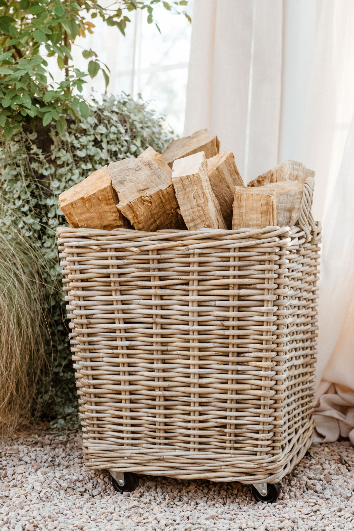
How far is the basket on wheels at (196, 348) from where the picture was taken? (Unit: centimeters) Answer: It's roughly 133.9 cm from the lens.
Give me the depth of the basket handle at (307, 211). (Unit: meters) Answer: 1.435 m, roughly.
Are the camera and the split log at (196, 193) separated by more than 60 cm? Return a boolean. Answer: True
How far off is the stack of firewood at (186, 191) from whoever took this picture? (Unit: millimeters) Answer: The depth is 1301 mm.
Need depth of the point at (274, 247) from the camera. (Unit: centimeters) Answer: 129.3 cm, roughly.
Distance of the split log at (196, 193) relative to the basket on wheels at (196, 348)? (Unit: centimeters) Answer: 32.6 cm
